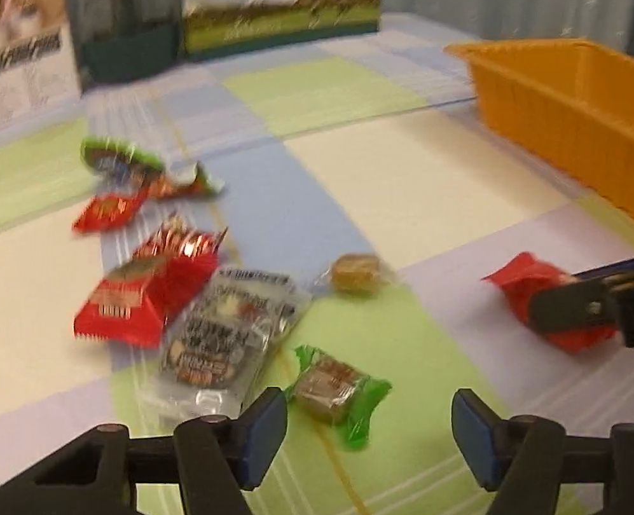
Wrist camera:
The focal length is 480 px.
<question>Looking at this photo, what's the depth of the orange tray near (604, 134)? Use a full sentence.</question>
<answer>The depth of the orange tray near (604, 134) is 25.3cm.</answer>
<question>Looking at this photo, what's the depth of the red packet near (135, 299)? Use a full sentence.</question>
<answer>The depth of the red packet near (135, 299) is 19.3cm.</answer>
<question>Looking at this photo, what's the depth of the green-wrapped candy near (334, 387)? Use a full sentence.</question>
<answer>The depth of the green-wrapped candy near (334, 387) is 17.4cm.</answer>
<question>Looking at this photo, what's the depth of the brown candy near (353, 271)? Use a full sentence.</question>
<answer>The depth of the brown candy near (353, 271) is 22.3cm.</answer>
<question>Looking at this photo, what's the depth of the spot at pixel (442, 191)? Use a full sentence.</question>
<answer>The depth of the spot at pixel (442, 191) is 30.3cm.</answer>
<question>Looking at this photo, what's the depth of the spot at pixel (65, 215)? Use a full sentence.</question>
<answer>The depth of the spot at pixel (65, 215) is 30.4cm.</answer>
